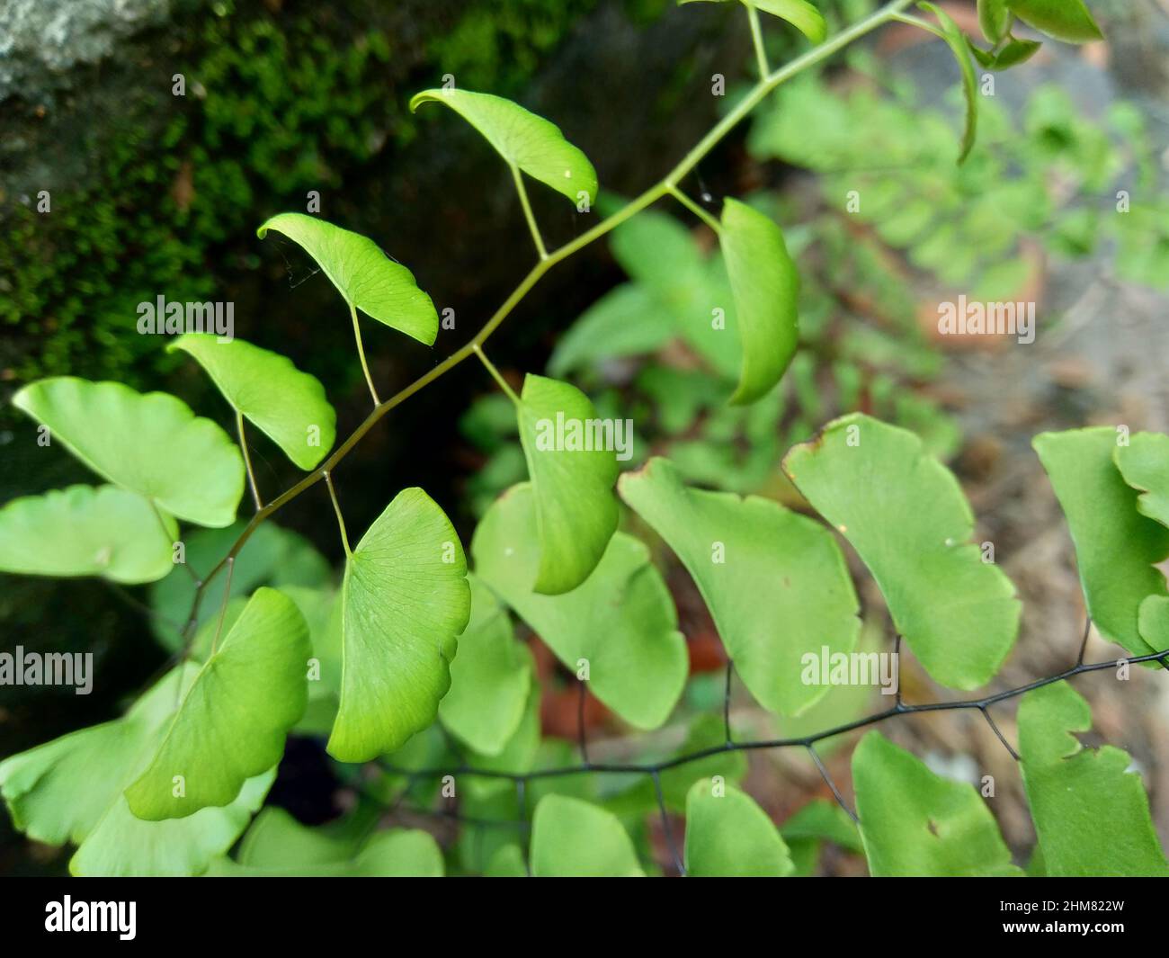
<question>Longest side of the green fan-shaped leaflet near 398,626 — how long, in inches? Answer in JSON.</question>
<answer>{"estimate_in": 0.9}</answer>
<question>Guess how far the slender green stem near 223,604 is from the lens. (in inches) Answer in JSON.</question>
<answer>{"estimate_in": 4.1}</answer>
